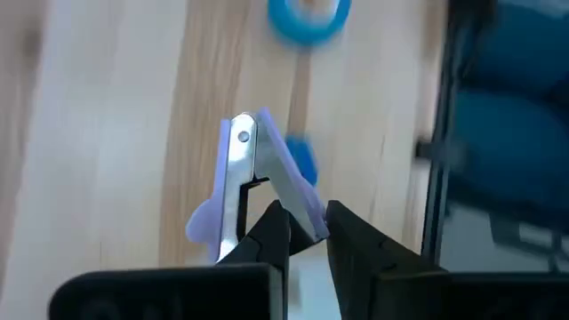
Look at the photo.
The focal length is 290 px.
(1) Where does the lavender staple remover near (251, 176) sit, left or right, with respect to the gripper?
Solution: left
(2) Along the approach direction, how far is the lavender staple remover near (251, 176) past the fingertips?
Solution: approximately 0.7 cm
